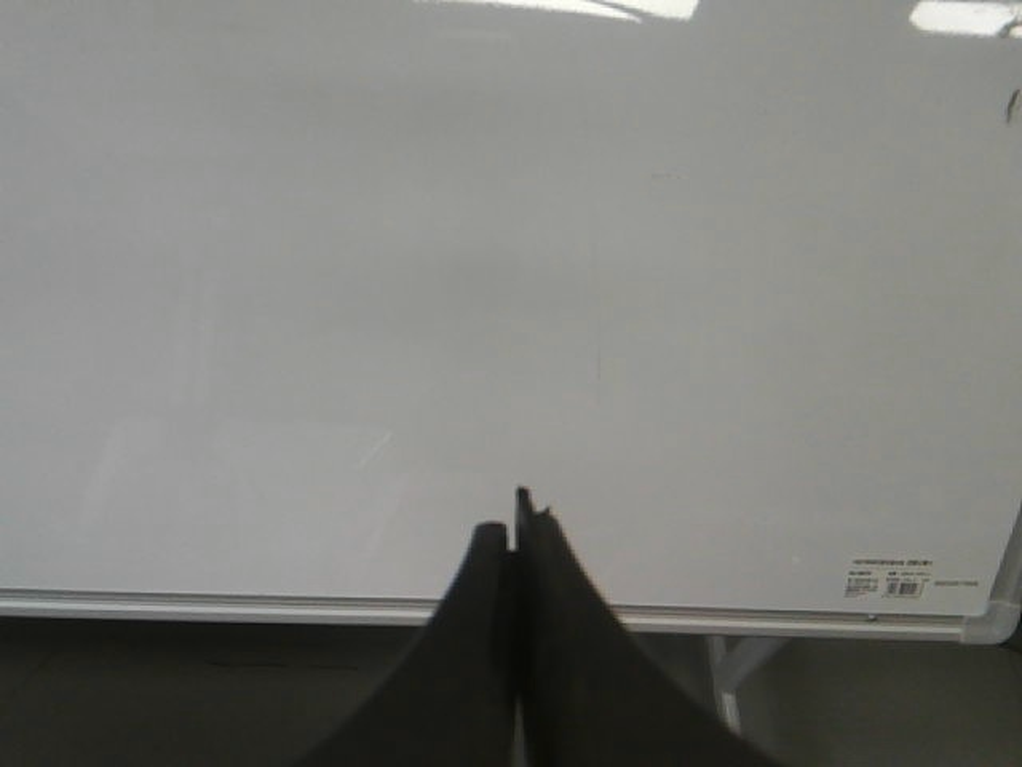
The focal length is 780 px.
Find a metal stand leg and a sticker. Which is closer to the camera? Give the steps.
Metal stand leg: pixel (725, 675), depth ~ 96.0 cm
Sticker: pixel (874, 576), depth ~ 43.3 cm
Depths: 43.3 < 96.0
Closer: sticker
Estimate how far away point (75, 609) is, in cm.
42.7
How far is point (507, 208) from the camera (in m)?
0.355
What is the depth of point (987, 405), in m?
0.399
